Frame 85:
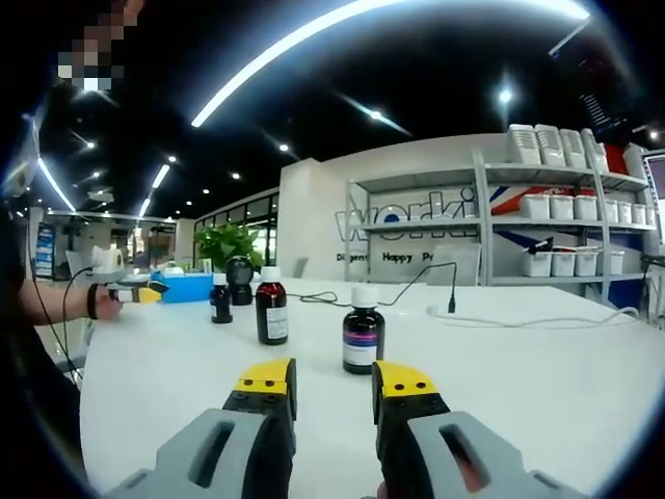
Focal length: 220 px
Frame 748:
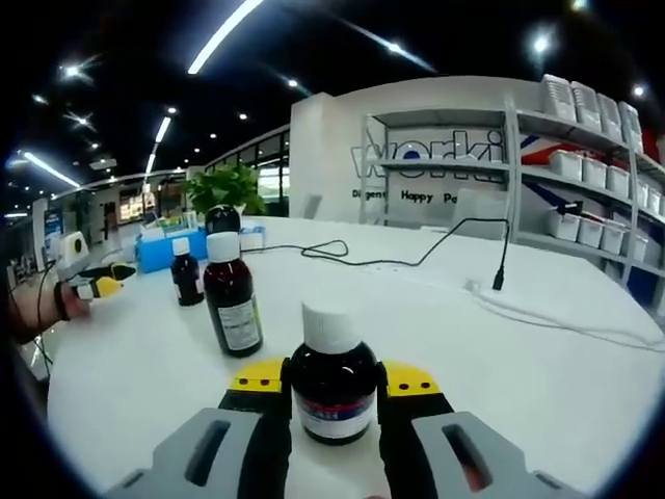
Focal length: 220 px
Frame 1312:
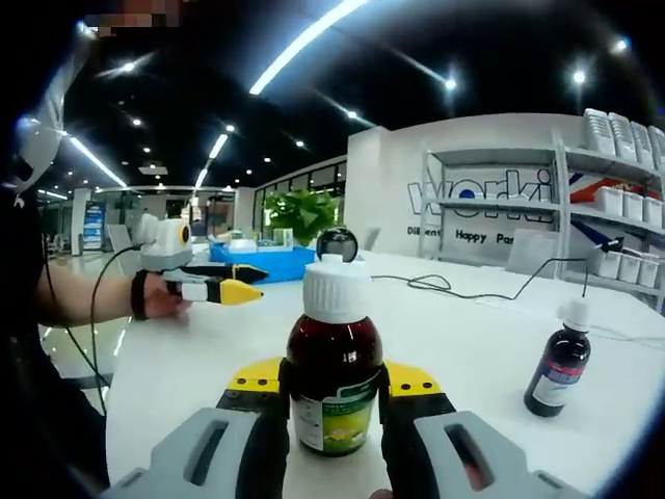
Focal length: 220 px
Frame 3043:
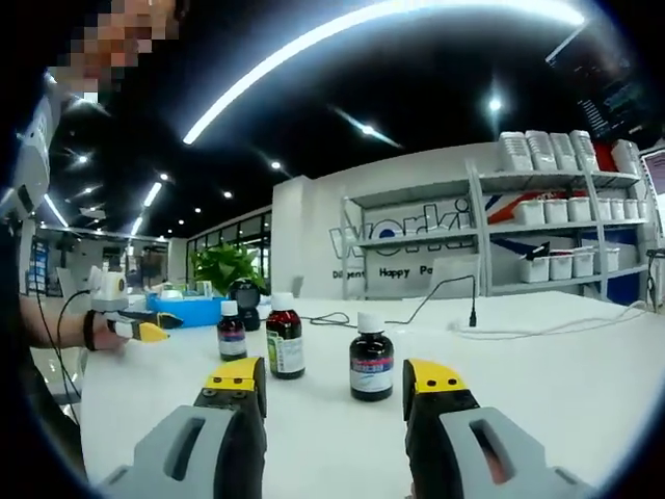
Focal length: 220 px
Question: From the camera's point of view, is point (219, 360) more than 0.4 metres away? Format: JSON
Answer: {"answer": false}

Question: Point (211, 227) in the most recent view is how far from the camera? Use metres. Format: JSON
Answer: {"answer_m": 5.96}

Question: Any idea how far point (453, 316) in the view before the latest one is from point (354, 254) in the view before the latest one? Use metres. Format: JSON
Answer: {"answer_m": 0.25}

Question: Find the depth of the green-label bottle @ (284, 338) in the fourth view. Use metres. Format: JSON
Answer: {"answer_m": 0.25}

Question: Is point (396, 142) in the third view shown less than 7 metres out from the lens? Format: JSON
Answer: {"answer": true}

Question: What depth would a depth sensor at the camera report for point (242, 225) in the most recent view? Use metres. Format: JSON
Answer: {"answer_m": 5.19}

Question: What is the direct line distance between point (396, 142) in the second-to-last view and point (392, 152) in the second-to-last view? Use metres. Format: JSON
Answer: {"answer_m": 0.18}

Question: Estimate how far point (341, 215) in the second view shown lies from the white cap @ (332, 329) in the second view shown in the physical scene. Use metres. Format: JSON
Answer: {"answer_m": 3.00}

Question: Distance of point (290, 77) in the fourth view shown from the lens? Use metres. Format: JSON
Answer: {"answer_m": 1.64}

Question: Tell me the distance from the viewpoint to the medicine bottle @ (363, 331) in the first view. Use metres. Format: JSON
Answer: {"answer_m": 0.22}

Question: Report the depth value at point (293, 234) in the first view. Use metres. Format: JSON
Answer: {"answer_m": 3.30}

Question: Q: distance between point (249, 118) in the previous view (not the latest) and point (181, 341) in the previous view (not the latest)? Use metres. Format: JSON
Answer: {"answer_m": 3.99}

